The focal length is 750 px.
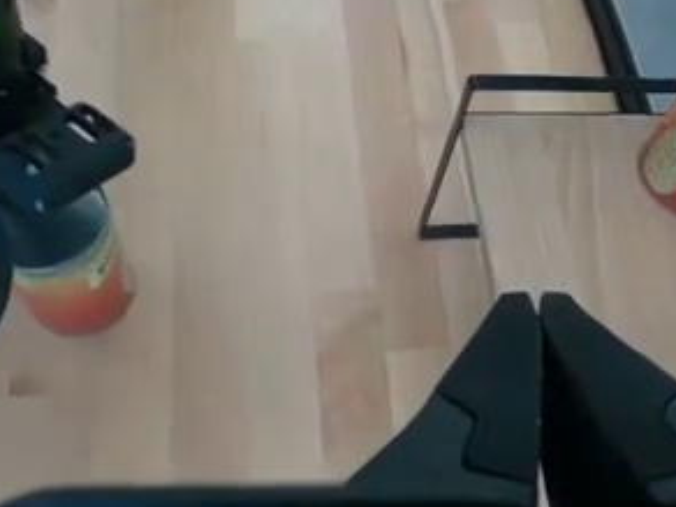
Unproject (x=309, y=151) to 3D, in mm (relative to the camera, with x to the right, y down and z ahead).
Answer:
(-21, -81, 603)

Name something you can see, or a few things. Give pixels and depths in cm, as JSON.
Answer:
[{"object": "orange-red label", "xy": [70, 281], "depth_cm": 45.8}]

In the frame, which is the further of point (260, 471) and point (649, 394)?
point (260, 471)

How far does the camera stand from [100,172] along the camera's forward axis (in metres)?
0.368

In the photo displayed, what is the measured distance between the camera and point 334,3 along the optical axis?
2.230 feet

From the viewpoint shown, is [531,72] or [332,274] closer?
[332,274]

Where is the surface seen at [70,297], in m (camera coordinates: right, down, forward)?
(-0.154, 0.025, 0.473)

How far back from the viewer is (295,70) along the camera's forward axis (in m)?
0.640

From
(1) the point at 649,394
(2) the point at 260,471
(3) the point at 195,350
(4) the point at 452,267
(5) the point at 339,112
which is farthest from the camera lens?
(5) the point at 339,112

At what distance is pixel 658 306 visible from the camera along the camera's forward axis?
1.303 feet

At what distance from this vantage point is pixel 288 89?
0.631 meters

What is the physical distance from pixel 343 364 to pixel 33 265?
0.202 metres

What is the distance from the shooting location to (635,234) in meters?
0.417

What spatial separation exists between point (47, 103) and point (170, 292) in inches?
7.33

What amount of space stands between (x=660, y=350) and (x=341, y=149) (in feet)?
1.016

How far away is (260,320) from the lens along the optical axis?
0.536 meters

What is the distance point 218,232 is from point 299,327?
0.094m

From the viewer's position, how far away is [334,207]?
1.906 feet
